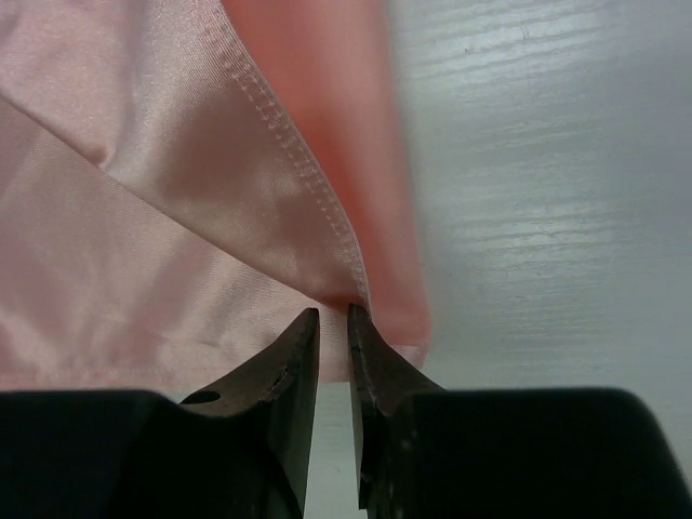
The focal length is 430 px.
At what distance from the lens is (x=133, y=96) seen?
15.1cm

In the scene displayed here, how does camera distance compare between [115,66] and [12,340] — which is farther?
[12,340]

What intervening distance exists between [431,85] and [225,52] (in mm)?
68

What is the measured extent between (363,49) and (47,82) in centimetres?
11.8

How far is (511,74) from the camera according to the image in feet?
0.438

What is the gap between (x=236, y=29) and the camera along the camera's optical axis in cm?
13.8

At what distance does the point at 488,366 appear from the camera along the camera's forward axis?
16.6cm

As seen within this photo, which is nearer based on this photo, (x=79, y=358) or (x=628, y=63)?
(x=628, y=63)

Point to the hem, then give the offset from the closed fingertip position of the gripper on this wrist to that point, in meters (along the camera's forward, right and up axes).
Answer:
(314, 195), offset (0.000, -0.007, 0.043)

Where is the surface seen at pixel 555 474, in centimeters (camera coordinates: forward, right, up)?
(3.0, 1.5, -1.5)

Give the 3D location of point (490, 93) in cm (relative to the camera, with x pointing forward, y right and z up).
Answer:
(13.6, 4.6, 5.4)

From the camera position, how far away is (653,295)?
0.488ft

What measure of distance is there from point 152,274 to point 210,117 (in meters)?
0.069

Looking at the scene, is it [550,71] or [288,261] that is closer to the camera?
[550,71]

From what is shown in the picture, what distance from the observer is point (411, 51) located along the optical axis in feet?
0.444

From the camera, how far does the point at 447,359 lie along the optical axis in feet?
0.549

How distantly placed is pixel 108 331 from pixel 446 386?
146 mm

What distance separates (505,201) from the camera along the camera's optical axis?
146 millimetres
